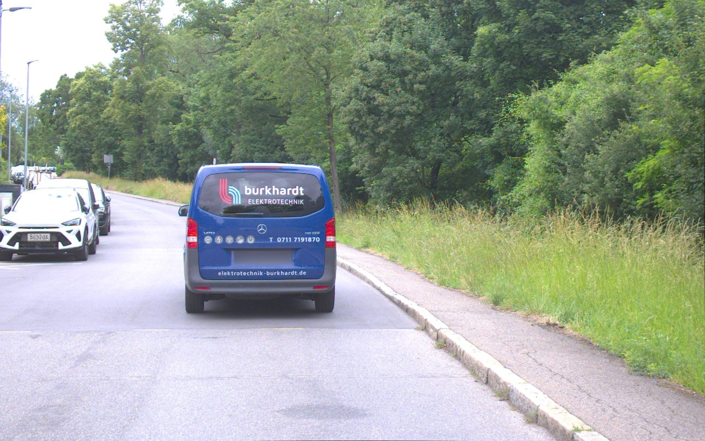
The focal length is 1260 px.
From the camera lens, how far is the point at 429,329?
14.2 meters

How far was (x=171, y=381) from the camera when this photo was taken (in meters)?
10.2

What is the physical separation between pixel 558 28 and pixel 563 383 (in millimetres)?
28519

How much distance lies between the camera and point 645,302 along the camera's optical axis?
47.0ft

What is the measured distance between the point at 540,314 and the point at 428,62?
26202 mm

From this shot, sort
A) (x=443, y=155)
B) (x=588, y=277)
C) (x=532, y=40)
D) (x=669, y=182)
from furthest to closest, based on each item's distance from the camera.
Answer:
(x=443, y=155) > (x=532, y=40) > (x=669, y=182) > (x=588, y=277)

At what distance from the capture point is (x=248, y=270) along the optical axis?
14446 mm

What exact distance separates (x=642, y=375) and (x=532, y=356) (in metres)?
1.01

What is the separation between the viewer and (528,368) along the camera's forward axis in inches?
408

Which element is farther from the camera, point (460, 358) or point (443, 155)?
point (443, 155)

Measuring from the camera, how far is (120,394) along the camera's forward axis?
9.66m

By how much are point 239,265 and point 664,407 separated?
6627mm

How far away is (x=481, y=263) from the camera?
1858 centimetres

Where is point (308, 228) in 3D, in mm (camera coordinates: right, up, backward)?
(-479, -137, -14514)

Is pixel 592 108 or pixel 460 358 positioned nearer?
pixel 460 358

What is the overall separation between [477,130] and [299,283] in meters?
28.7

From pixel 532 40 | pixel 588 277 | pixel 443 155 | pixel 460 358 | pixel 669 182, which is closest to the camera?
pixel 460 358

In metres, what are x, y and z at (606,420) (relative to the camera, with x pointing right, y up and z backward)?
(1.64, -1.30, -8.07)

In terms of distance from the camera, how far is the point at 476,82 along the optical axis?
131 feet

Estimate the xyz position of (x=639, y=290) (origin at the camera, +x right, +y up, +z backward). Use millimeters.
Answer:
(3448, -882, -15012)

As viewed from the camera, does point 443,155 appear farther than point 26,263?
Yes

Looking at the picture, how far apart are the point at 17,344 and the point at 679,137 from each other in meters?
10.4

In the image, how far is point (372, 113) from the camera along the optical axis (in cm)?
4132
